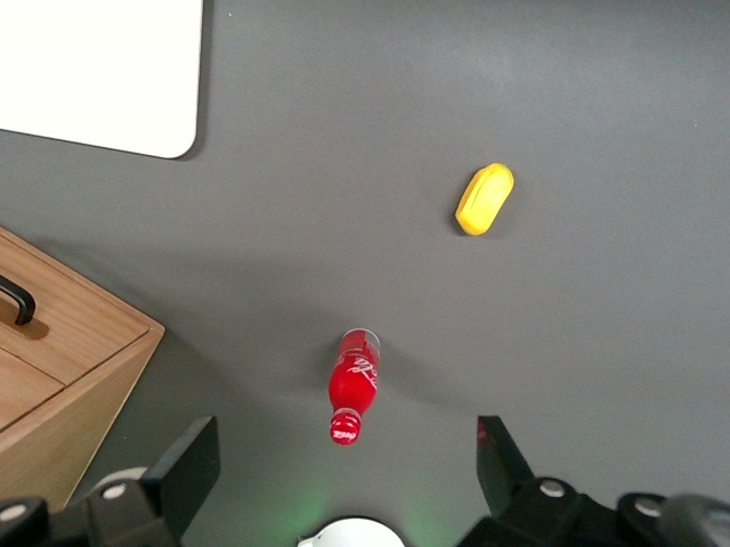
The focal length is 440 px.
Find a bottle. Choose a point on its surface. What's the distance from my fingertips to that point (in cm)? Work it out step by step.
Where the fingertips would meet: pixel (342, 424), depth ≈ 15.5 cm
Bottle: pixel (354, 382), depth ≈ 45.3 cm
Forward = object depth - fingertip depth = 45.3 - 15.5 = 29.8 cm
Right of the fingertips ≈ -0.7 cm
Down from the fingertips ≈ 5.9 cm
Distance = √(forward² + right² + down²) = √(29.8² + (-0.7)² + 5.9²) = 30.4 cm
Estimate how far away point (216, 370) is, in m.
0.60
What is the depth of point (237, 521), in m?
0.66
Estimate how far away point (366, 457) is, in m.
0.62
